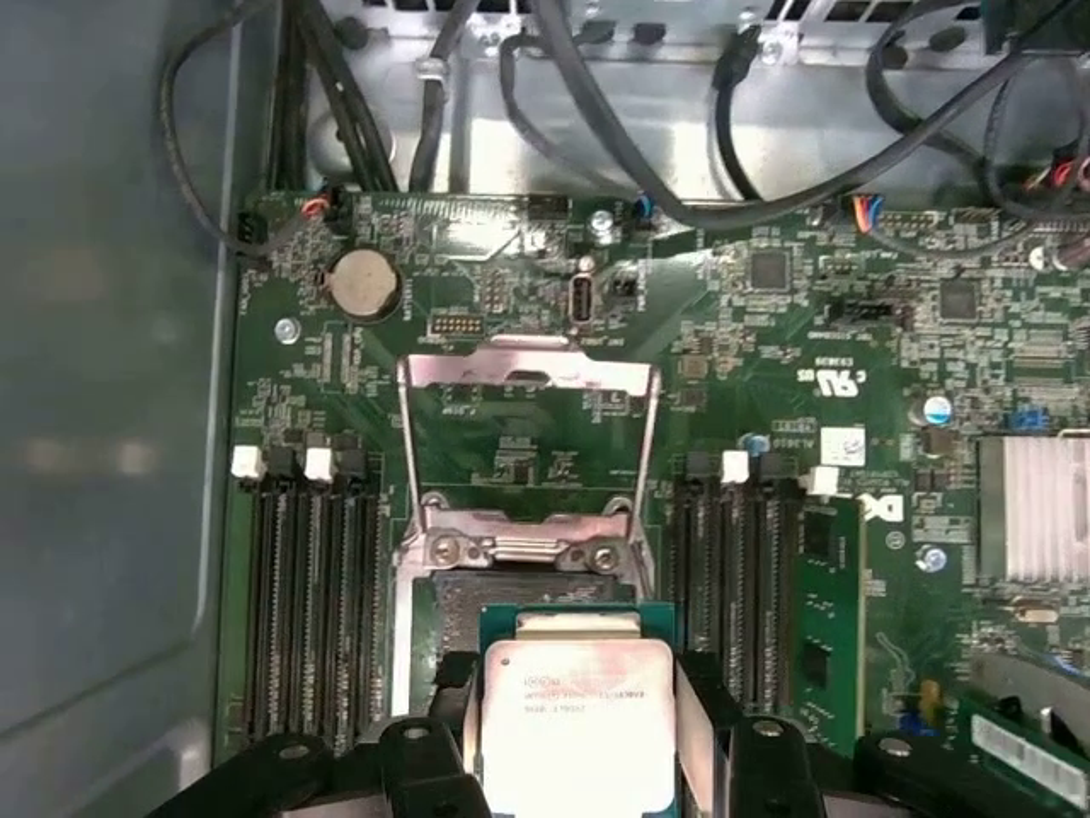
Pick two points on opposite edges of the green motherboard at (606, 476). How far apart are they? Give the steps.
Real size ≈ 21.8 cm
Edge pixels: (235, 476), (981, 476)
Size in the image = 981 − 235 = 746 px
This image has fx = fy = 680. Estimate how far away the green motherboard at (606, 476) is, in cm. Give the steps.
Distance = focal length × real size ÷ size in the image = 680 × 21.8 ÷ 746 = 19.9 cm
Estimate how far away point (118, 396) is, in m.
0.155
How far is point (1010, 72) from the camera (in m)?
0.187
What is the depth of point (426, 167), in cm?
22.2
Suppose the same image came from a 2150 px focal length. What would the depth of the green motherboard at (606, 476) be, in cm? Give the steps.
Distance = focal length × real size ÷ size in the image = 2150 × 21.8 ÷ 746 = 62.8 cm
